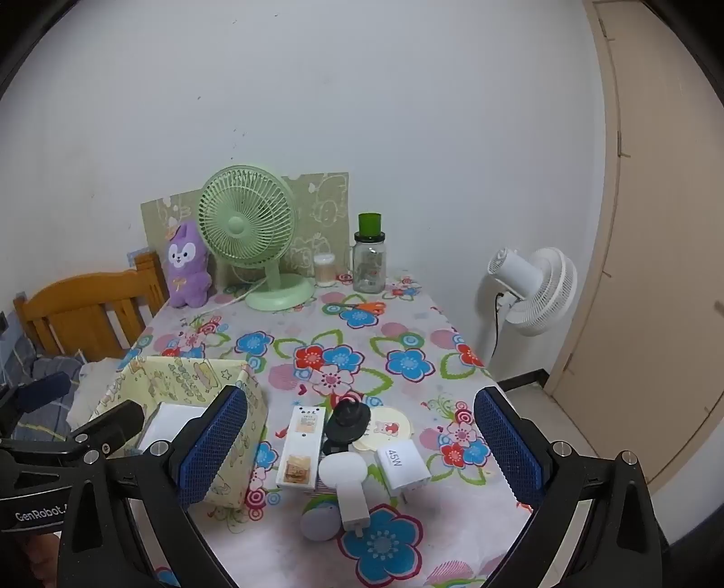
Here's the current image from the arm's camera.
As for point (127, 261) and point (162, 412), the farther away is point (127, 261).
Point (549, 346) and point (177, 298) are 1547 mm apart.
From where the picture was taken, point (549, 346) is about 1162 mm away.
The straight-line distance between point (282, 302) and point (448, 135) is 632 mm.
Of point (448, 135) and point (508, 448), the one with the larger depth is point (448, 135).
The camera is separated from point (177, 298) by 611 mm.
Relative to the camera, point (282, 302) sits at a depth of 616 mm.
